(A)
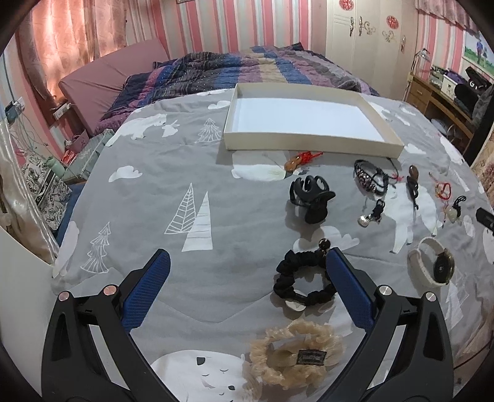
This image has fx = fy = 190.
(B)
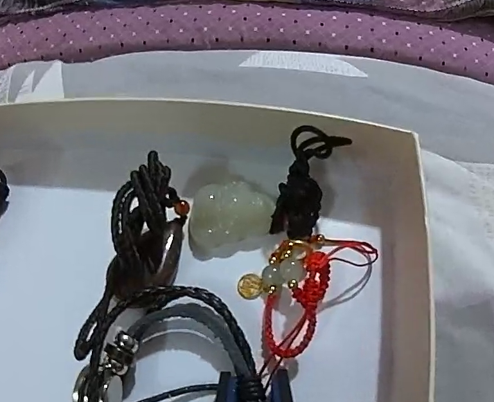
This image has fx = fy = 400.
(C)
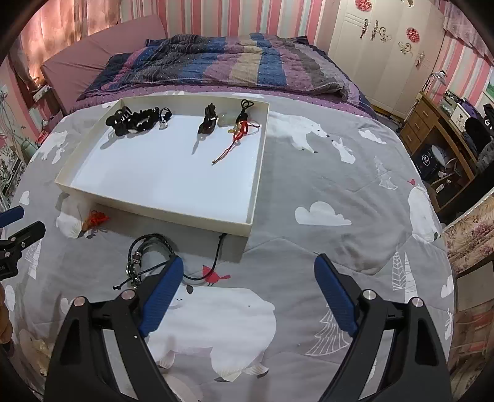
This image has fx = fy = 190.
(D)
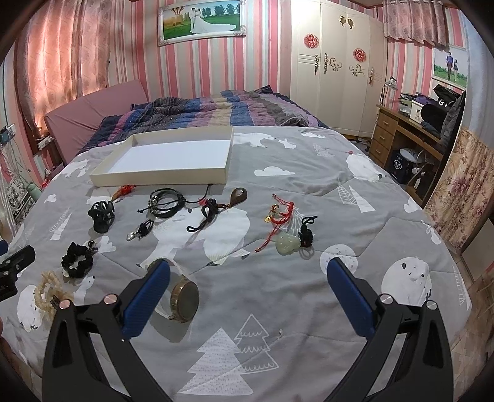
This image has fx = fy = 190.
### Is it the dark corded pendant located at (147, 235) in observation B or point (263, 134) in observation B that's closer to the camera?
the dark corded pendant located at (147, 235) in observation B

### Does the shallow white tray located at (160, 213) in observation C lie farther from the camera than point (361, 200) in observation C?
no

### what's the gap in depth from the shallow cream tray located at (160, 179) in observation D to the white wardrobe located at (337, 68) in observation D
roughly 154.9 centimeters

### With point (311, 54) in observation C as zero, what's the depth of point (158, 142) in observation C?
roughly -105.9 centimeters

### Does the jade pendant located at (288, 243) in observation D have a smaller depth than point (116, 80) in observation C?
yes

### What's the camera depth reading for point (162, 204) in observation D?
roughly 29.5 centimeters

